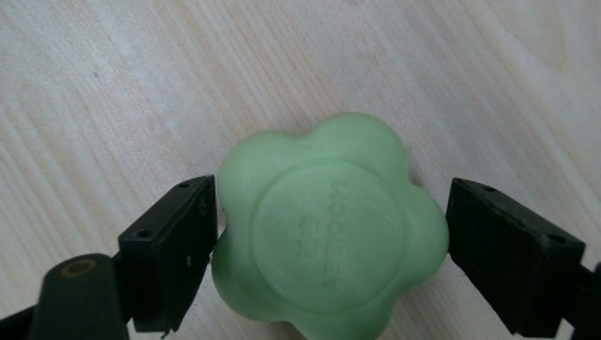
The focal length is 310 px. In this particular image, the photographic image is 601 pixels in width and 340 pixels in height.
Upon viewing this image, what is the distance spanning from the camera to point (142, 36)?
4.25 inches

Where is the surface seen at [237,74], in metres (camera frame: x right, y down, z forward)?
(-0.022, -0.034, 0.109)

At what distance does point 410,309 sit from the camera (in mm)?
115

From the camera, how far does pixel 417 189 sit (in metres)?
0.08

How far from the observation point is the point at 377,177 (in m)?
0.08

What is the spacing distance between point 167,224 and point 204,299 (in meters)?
0.06

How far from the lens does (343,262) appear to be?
2.99 inches

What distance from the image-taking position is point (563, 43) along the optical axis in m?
0.11

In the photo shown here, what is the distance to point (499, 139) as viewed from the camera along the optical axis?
112 millimetres

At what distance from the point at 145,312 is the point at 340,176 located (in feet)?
0.17

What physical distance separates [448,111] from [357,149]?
0.05 meters

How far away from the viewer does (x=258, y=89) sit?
0.11 metres

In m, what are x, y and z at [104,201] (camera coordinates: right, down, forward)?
(-0.071, 0.012, 0.110)

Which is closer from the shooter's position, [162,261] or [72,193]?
[162,261]

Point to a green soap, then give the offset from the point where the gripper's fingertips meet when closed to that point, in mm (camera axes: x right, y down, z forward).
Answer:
(329, 230), offset (-2, 8, -37)

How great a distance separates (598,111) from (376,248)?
106 millimetres

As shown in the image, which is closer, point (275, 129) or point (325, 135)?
point (325, 135)

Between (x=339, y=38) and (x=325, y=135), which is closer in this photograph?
(x=325, y=135)
